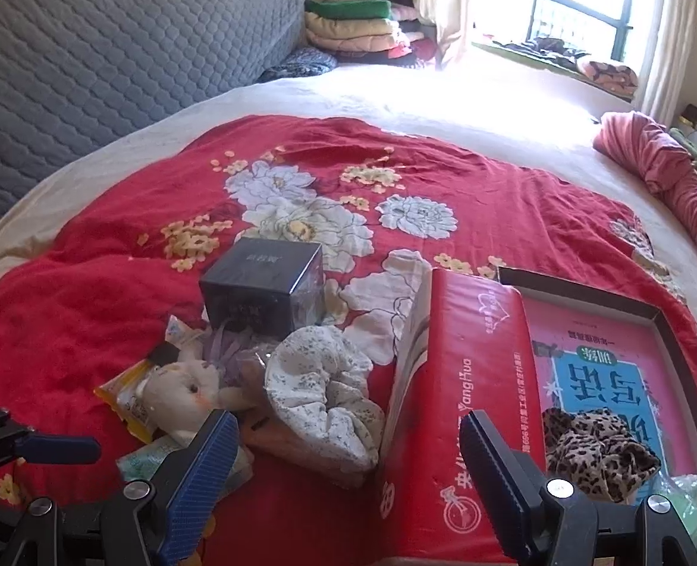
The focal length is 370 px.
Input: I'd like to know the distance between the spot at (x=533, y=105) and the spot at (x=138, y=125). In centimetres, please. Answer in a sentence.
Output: distance from the spot at (x=533, y=105) to the spot at (x=138, y=125) is roughly 148.7 cm
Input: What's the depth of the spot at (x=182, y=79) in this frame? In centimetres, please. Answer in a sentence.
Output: The spot at (x=182, y=79) is at a depth of 86.1 cm.
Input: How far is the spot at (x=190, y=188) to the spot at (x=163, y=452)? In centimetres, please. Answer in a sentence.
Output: The segment joining the spot at (x=190, y=188) and the spot at (x=163, y=452) has a length of 39.7 cm.
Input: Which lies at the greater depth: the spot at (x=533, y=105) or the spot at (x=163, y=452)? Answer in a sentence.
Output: From the camera's viewpoint, the farther of the spot at (x=533, y=105) and the spot at (x=163, y=452) is the spot at (x=533, y=105).
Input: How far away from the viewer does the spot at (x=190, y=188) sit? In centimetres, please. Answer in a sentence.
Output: The depth of the spot at (x=190, y=188) is 47.7 cm.
